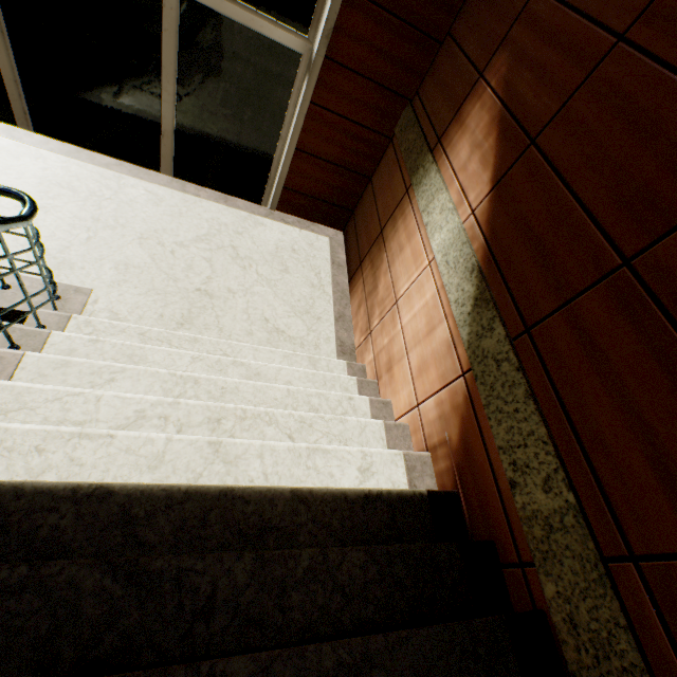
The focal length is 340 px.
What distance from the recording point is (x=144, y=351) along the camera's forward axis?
95.1 inches

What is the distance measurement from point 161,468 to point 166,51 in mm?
3724

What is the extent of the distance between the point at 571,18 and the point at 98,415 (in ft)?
11.0

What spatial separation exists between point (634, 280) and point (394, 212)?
7.94 feet

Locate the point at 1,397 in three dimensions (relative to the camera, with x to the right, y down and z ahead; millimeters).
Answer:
(-1653, 288, 1661)

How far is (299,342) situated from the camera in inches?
136

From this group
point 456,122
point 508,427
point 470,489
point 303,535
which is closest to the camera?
point 303,535

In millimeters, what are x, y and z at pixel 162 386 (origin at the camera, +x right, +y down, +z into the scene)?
(-1126, 308, 2164)

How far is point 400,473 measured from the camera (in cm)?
212

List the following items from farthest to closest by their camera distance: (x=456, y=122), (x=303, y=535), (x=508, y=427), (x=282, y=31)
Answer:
(x=282, y=31)
(x=456, y=122)
(x=508, y=427)
(x=303, y=535)

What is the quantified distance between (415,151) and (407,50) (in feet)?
3.09

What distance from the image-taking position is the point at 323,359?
3.24m

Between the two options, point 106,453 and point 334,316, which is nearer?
point 106,453

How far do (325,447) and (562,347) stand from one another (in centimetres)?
135

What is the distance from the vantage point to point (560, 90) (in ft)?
6.06

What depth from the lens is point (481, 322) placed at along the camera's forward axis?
203cm

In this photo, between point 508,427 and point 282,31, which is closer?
point 508,427

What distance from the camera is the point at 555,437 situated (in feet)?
5.02

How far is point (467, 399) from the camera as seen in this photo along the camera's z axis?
2068mm

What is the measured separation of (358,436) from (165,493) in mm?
1257

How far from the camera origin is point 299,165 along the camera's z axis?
4.00 meters

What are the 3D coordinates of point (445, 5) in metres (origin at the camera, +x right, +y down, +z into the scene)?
(0.93, -2.89, 2.94)
